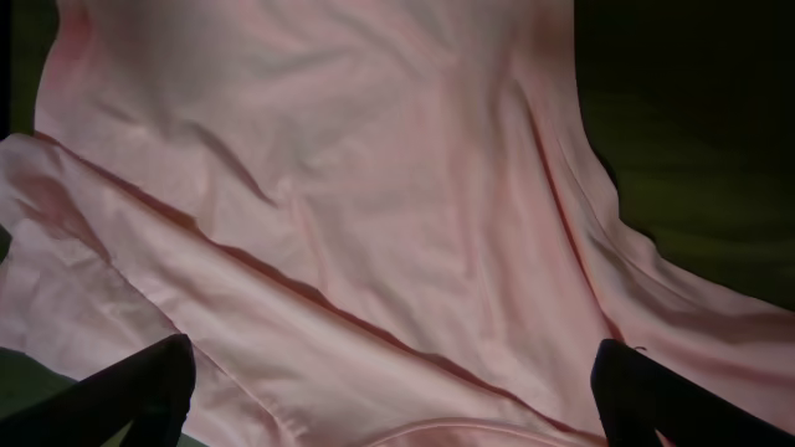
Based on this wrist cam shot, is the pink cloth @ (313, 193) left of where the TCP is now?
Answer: Yes.
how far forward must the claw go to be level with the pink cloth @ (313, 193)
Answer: 17.5 centimetres along the approach axis.
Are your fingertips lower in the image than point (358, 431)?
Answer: No.
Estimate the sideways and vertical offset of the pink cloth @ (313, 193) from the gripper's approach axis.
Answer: It's 5.4 centimetres to the left and 2.1 centimetres down in the gripper's frame.
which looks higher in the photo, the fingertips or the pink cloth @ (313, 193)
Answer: The pink cloth @ (313, 193) is higher in the photo.
